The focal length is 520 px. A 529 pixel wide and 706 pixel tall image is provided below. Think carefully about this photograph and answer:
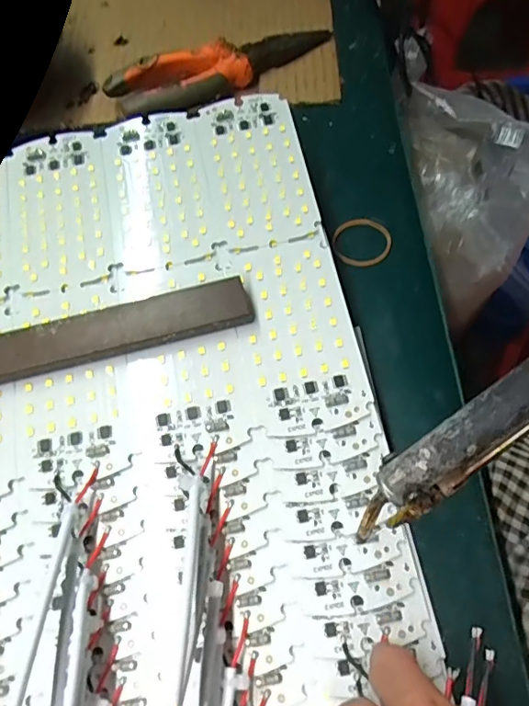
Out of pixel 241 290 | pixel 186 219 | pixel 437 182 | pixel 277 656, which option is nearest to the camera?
pixel 277 656

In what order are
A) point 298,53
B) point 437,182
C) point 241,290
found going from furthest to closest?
point 437,182 > point 298,53 > point 241,290

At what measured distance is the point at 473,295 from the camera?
1.719 feet

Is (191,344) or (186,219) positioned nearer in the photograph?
(191,344)

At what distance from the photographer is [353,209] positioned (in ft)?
0.977

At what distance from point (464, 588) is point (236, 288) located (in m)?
0.153

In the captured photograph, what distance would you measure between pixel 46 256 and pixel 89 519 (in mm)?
124

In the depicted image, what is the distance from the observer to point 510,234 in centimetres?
49.4

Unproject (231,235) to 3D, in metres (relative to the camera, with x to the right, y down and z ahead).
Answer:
(-0.015, -0.056, 0.246)

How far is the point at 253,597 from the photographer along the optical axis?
19.9 centimetres

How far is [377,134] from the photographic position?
0.320m

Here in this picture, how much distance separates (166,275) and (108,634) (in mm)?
150

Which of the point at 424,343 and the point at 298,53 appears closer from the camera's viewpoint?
the point at 424,343

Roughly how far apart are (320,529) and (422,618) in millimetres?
49

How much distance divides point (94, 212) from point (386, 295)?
15.1 cm

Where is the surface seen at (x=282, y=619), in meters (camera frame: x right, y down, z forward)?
(0.007, 0.101, 0.197)

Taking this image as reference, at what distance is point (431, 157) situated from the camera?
54.1 centimetres

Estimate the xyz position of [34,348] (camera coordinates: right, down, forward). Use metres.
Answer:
(-0.097, -0.002, 0.219)

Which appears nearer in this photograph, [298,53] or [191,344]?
[191,344]

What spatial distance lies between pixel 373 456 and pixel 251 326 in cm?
7.6

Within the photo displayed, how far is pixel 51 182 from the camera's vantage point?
0.857 feet

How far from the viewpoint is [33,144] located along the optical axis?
270 millimetres

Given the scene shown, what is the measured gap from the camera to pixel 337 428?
8.34 inches
